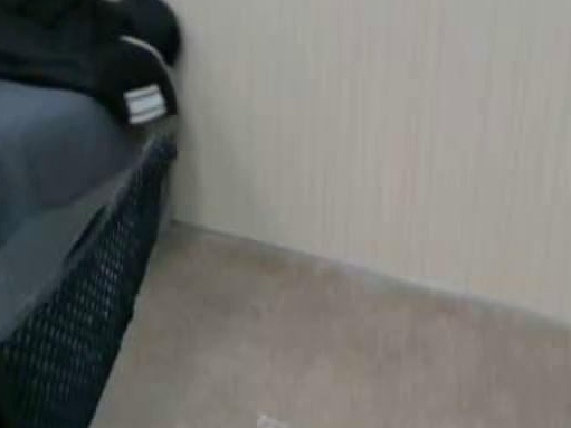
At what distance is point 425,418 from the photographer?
801 mm

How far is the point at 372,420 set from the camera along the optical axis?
799 millimetres

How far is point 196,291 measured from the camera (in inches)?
42.32

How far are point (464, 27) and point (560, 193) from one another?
289 mm

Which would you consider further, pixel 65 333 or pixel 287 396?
pixel 287 396

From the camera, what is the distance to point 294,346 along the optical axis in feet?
3.09

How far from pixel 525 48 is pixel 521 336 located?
390 millimetres

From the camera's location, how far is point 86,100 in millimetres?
934

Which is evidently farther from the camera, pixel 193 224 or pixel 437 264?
pixel 193 224

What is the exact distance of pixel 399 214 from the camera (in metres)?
1.07

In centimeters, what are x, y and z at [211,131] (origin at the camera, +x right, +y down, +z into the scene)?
(-15.0, -13.1, 118.5)

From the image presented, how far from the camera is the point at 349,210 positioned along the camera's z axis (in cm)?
111.1

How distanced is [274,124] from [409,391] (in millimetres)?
492

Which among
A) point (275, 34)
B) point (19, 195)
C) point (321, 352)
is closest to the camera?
point (19, 195)

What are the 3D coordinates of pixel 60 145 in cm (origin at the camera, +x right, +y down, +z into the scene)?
(-32.8, -7.7, 86.6)

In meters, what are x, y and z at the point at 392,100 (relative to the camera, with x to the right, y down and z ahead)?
(0.206, -0.162, 1.021)

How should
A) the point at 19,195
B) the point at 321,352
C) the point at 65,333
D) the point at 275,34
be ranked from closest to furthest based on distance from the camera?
the point at 65,333
the point at 19,195
the point at 321,352
the point at 275,34

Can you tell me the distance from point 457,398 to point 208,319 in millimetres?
440

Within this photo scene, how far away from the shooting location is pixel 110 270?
96 millimetres

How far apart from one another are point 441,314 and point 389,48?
38.9cm

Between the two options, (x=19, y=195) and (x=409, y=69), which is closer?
(x=19, y=195)

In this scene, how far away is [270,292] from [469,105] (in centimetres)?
46.0

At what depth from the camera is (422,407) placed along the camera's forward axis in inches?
32.39
